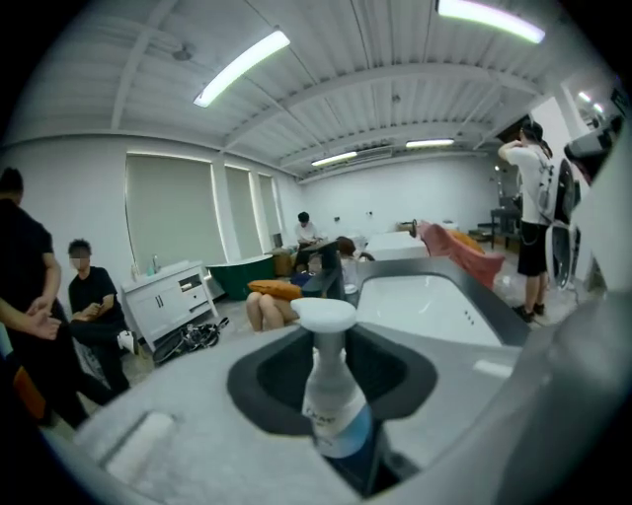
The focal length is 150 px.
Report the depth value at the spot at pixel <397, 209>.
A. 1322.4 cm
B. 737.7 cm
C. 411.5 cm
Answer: C
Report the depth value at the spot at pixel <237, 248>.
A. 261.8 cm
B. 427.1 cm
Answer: A
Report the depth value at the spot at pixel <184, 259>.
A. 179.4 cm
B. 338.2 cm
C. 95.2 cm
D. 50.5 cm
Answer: A
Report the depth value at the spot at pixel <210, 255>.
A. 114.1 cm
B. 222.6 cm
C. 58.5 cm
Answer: B
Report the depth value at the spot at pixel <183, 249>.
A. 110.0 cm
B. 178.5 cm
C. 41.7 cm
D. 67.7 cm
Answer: B
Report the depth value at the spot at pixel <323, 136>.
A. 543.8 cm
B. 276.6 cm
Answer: B
